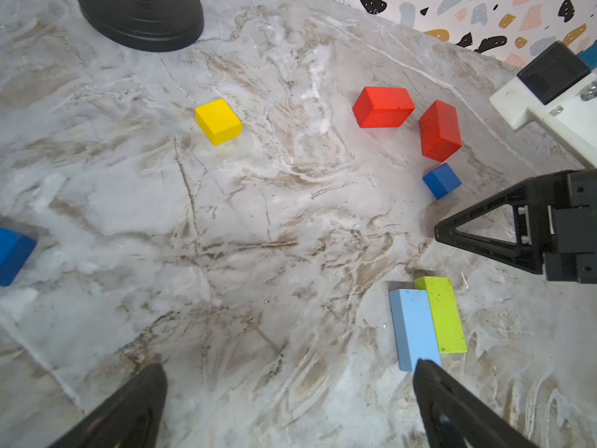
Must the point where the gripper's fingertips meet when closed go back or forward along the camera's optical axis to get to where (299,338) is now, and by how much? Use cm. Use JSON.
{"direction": "forward", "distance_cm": 9.9}

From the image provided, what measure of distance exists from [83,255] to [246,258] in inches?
4.36

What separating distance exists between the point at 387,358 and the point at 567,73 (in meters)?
0.225

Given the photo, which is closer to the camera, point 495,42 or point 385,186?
point 385,186

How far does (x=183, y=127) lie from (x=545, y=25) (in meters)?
0.644

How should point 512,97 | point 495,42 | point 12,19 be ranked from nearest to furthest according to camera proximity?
point 512,97, point 12,19, point 495,42

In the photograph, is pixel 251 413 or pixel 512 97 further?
pixel 512 97

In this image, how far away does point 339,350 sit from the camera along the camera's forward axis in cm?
19.6

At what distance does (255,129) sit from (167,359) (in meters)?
0.200

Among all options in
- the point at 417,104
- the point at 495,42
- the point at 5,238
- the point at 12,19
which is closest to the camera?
the point at 5,238

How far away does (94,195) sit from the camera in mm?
186

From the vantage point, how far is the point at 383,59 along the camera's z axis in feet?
1.229

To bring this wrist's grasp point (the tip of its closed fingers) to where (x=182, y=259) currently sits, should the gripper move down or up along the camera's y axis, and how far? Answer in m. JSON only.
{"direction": "up", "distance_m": 0.030}

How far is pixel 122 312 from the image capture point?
163 millimetres

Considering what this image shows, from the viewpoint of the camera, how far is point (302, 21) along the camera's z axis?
0.351m

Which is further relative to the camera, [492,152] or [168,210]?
[492,152]

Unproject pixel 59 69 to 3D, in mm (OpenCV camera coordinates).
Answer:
(-205, -124, 217)

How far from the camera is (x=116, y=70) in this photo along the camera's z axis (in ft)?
0.767

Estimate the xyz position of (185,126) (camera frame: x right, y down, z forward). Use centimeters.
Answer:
(-10.5, -8.3, 23.3)

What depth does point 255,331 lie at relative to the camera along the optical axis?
0.183 m

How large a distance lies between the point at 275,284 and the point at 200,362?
2.85 inches

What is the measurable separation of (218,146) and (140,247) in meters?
0.107

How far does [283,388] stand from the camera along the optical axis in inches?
6.85

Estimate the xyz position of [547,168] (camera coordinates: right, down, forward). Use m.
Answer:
(0.374, -0.078, 0.394)

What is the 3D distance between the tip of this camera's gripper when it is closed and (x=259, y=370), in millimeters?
96

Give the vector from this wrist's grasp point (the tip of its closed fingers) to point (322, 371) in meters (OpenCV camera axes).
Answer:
(0.021, 0.049, 0.095)

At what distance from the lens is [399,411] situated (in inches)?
7.55
